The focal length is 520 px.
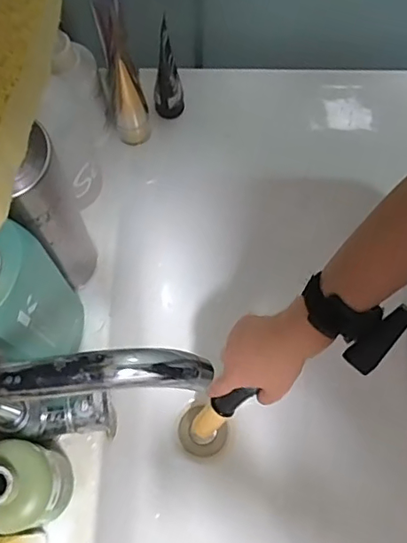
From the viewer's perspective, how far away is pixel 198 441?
0.631 meters

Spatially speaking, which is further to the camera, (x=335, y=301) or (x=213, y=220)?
(x=213, y=220)

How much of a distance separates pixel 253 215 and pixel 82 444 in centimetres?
31.2

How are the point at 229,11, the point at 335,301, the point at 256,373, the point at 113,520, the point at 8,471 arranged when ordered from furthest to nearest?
the point at 229,11, the point at 113,520, the point at 256,373, the point at 335,301, the point at 8,471

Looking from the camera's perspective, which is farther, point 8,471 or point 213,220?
point 213,220

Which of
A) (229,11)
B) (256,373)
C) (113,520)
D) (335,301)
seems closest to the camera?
(335,301)

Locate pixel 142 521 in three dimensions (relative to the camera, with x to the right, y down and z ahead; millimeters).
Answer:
(-71, 288, 582)

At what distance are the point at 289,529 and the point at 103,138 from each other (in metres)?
0.478

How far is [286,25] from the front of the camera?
0.668 meters

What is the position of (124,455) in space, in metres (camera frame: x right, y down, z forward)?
(-0.095, 0.223, 0.614)

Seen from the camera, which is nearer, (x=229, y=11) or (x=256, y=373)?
(x=256, y=373)

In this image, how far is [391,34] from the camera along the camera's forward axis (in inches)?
25.55

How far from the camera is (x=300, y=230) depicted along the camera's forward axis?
61.2 cm

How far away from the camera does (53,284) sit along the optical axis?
15.90 inches

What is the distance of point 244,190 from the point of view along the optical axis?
596 mm

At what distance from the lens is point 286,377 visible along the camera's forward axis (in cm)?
50.4

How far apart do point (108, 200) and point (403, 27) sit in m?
0.408

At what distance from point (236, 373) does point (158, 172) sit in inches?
9.24

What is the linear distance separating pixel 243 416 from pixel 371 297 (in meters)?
0.278

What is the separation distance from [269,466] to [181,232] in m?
0.295

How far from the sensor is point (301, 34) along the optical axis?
67.3cm

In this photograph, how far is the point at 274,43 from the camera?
691 mm

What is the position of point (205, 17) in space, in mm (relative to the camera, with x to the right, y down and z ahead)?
(2, -315, 670)
